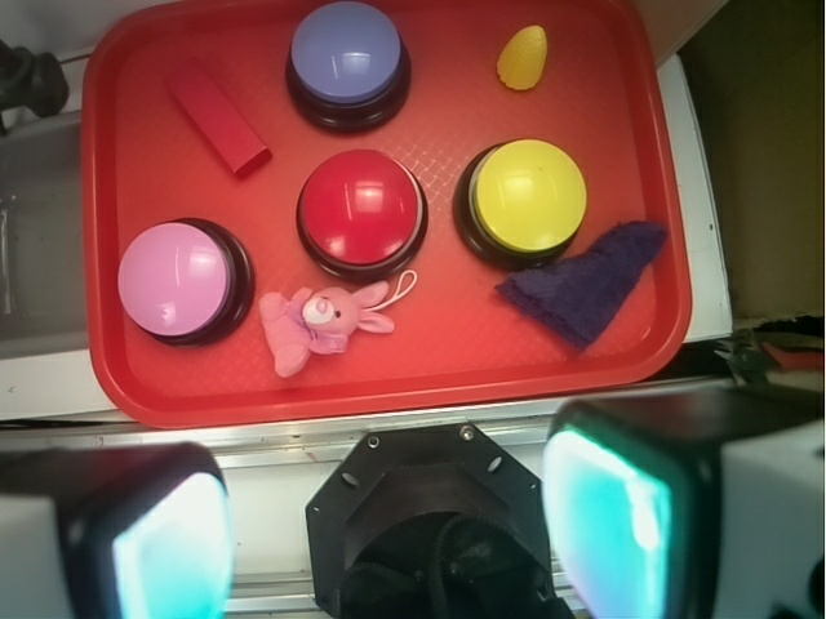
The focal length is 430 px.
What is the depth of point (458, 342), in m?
0.290
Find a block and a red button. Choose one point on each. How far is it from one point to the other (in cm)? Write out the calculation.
Block: at (217, 115), depth ≈ 28.4 cm
Red button: at (360, 204), depth ≈ 25.9 cm
Offset across the image ≈ 12.2 cm
Depth offset = 28.4 - 25.9 = 2.5 cm
Straight-line distance = √(offset across the image² + depth offset²) = √(12.2² + 2.5²) = 12.5 cm
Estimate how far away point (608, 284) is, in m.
0.282
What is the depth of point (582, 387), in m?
0.283
